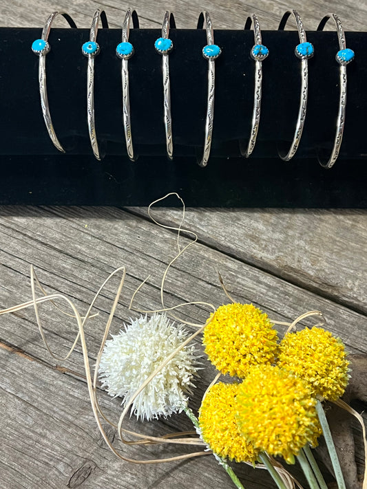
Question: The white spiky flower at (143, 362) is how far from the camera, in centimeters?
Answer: about 23.6 centimeters

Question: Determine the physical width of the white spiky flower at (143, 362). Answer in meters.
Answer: about 0.036 meters

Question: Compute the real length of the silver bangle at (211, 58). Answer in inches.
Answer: about 2.3 inches

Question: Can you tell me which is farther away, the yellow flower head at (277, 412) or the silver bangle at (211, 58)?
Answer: the silver bangle

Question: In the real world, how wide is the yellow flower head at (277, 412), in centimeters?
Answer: about 2.8 centimeters

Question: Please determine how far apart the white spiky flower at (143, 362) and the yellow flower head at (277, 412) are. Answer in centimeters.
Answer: about 6.1 centimeters

